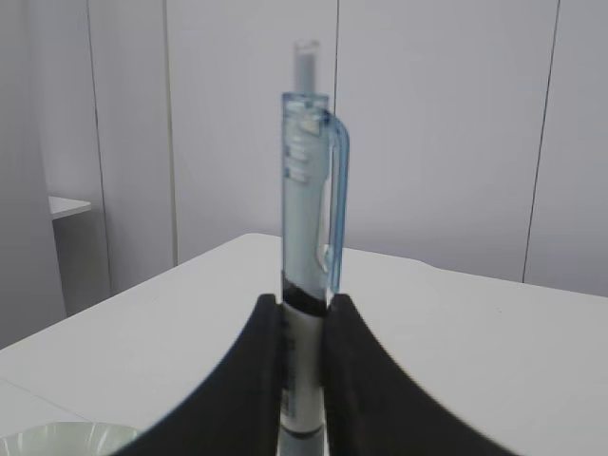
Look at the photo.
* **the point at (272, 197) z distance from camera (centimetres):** 110.9
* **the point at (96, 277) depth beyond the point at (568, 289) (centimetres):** 72.9
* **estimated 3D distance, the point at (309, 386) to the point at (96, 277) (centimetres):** 166.9
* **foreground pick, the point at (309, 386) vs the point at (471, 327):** point at (309, 386)
